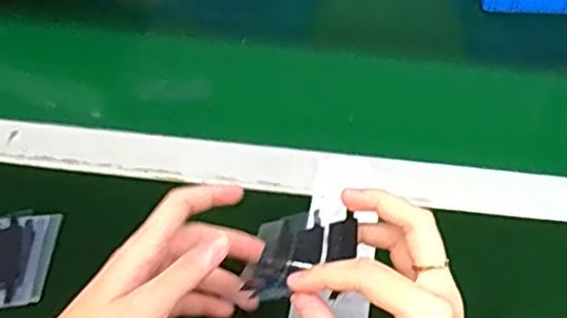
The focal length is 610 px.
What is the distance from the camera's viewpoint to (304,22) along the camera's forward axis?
669 millimetres

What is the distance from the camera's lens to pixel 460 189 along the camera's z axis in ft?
1.499

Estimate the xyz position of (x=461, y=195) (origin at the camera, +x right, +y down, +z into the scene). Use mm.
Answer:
(134, 27, 454)

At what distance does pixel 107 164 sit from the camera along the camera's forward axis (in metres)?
0.495

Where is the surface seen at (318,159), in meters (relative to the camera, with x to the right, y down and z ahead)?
(0.030, 0.000, 0.488)

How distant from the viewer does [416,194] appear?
455mm

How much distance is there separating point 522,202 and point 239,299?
0.218 metres

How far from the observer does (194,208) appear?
38.1cm

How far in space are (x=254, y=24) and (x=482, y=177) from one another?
32.3cm

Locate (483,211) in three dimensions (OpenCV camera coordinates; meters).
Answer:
(0.150, 0.039, 0.448)

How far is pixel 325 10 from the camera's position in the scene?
662 mm

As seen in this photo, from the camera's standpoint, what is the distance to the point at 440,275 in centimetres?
30.6

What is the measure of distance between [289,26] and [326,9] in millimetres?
44

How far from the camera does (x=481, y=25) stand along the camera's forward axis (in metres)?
0.632

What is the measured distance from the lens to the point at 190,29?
0.691 m

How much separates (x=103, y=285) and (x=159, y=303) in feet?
0.115
